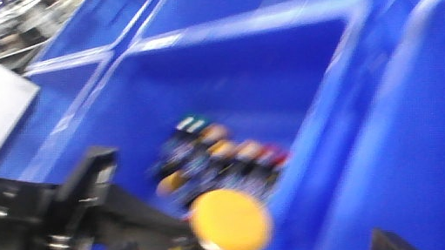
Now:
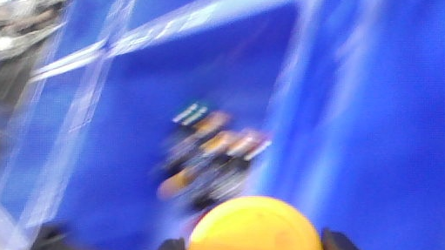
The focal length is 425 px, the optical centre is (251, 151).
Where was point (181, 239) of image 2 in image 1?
on the gripper
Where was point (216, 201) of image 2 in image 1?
hidden
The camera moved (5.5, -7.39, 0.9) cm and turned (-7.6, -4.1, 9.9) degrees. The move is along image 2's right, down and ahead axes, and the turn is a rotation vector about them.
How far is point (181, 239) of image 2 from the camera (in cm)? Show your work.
In image 1: it moves with the camera, so can't triangulate
Depth by eye ≈ 11.2 cm
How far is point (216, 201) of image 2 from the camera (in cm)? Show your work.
In image 1: hidden, so can't triangulate
Depth by eye ≈ 52.0 cm
